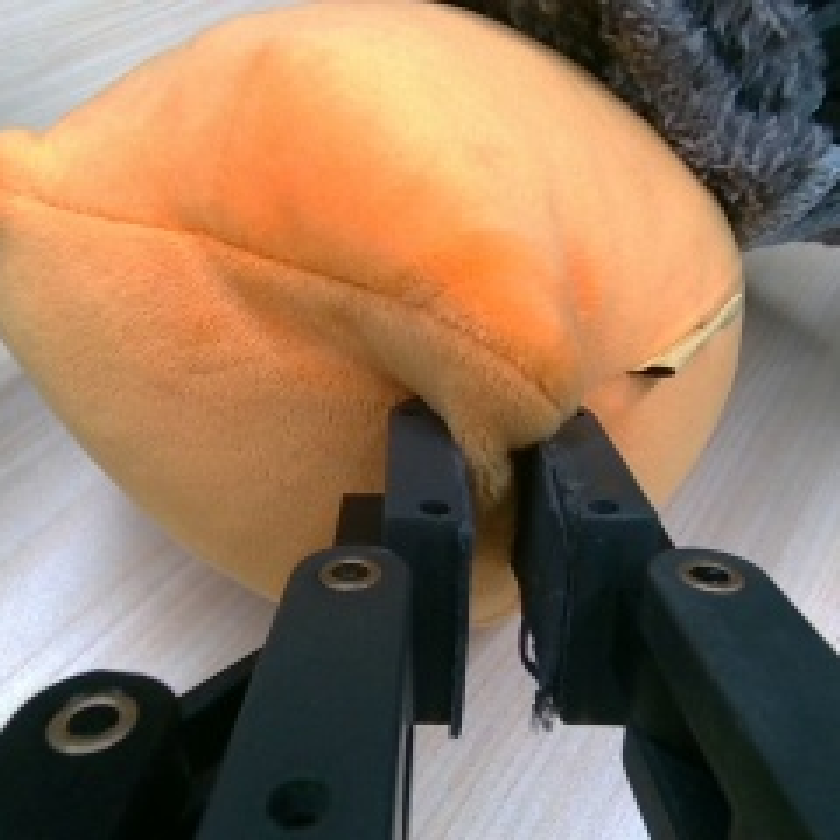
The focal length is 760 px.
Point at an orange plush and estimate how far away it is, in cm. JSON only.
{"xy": [355, 218], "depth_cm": 10.2}
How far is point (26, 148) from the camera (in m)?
0.115
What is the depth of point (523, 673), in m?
0.164
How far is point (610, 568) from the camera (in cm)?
7.8
